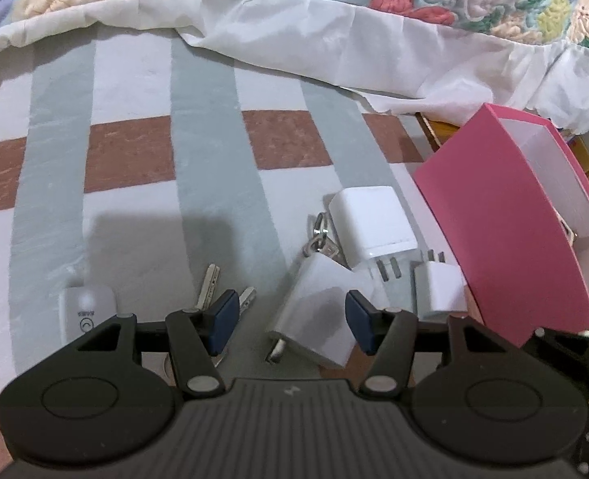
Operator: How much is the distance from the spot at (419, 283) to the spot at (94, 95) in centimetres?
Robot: 31.1 cm
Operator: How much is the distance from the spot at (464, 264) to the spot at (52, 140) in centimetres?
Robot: 37.6 cm
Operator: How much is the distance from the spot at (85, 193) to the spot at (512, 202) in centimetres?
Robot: 31.9 cm
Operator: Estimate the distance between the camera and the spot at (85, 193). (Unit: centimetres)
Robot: 17.7 cm
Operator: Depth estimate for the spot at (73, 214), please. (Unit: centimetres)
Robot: 16.9 cm
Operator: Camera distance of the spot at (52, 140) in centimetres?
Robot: 17.9 cm
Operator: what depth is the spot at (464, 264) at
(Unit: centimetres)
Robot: 25.1 cm
